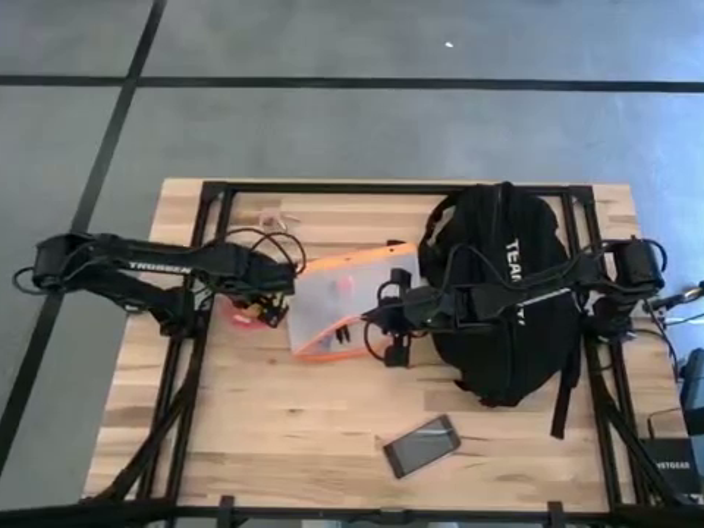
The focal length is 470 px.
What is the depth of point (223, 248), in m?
0.787
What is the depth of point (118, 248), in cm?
69.8
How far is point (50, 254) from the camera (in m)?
0.690
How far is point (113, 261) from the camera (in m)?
0.688
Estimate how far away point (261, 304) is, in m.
0.953
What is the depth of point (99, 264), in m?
0.687
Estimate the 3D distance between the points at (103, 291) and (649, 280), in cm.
86.1
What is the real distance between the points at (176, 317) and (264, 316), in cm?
16.4
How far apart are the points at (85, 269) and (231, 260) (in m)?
0.206
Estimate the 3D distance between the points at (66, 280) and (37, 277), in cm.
4.6
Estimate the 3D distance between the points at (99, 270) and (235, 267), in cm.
19.6
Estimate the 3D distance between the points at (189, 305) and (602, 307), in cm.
81.6
